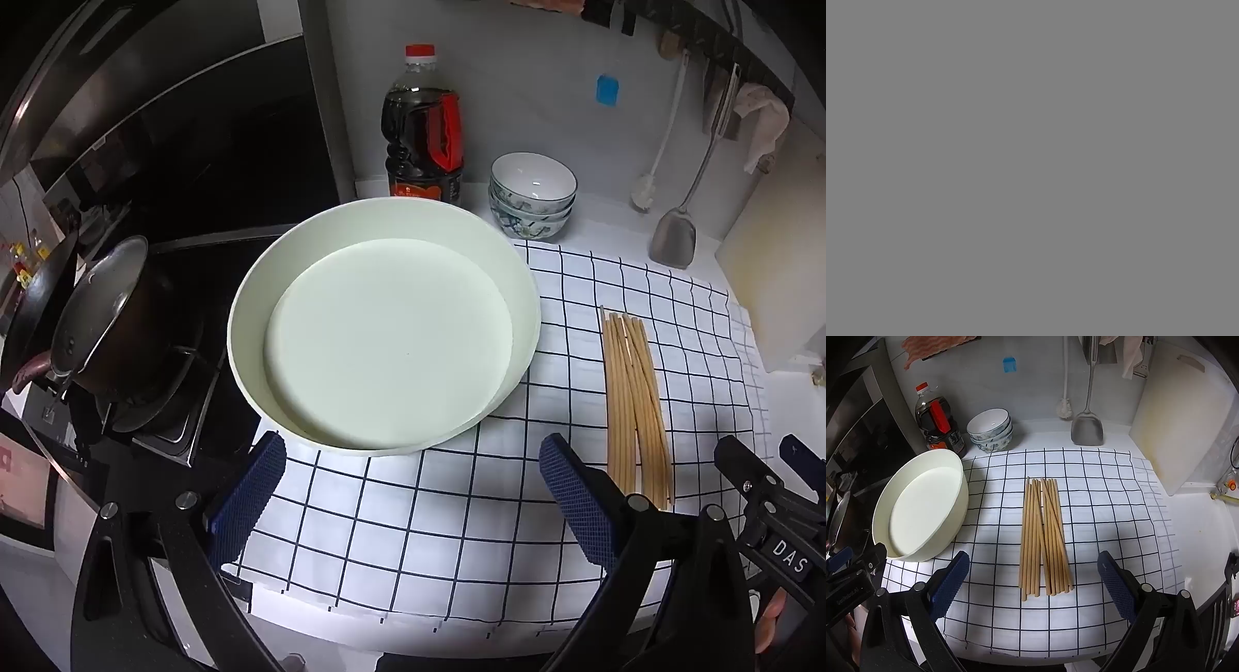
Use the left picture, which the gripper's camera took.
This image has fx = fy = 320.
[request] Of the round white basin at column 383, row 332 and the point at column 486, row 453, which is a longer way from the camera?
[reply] round white basin at column 383, row 332
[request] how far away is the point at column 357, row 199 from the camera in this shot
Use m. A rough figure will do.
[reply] 0.47
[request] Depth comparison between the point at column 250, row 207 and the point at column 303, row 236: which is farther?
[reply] point at column 250, row 207
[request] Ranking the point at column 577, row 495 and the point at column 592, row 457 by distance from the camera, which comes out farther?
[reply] point at column 592, row 457
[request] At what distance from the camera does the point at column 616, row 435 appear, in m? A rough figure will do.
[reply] 0.26
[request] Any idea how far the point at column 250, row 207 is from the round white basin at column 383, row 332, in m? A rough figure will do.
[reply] 0.32
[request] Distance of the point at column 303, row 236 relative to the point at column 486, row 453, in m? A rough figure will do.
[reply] 0.30
